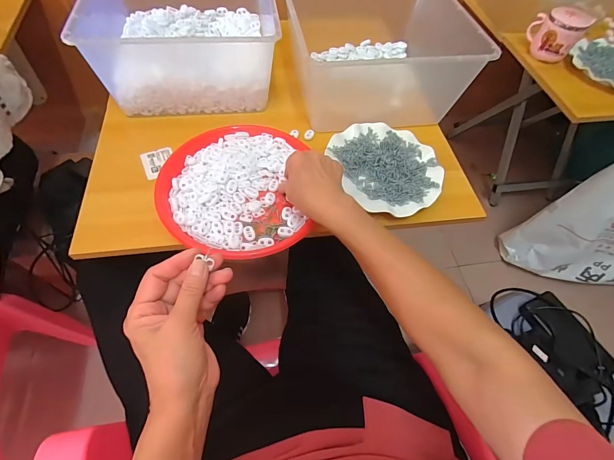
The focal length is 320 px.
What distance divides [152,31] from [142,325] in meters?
0.57

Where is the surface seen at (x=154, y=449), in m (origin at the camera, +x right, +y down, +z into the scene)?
(-0.115, 0.164, 0.240)

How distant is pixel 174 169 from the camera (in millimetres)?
477

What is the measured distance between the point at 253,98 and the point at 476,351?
0.49 m

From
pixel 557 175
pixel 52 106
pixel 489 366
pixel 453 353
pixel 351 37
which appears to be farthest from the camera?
pixel 557 175

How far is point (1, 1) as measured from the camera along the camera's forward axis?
731 millimetres

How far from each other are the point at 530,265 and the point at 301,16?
90.0 cm

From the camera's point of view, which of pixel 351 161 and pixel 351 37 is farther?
pixel 351 37

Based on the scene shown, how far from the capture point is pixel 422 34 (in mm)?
643

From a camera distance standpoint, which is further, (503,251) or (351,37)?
(503,251)

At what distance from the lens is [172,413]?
0.789 ft

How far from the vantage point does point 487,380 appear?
0.27 meters

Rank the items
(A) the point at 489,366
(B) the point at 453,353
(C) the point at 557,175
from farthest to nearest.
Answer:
1. (C) the point at 557,175
2. (B) the point at 453,353
3. (A) the point at 489,366

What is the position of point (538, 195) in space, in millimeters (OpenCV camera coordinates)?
(724, -111, 1027)

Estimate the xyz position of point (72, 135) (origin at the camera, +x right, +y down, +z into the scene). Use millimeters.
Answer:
(-756, -307, 1018)

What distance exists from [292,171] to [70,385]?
786 mm

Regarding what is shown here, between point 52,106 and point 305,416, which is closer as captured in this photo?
point 305,416

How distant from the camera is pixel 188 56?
525 mm

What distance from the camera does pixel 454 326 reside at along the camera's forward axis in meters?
0.30

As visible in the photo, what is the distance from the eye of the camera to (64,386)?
759 millimetres

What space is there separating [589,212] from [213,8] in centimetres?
94.8

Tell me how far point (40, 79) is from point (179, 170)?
0.76 m

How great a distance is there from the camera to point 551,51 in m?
0.67
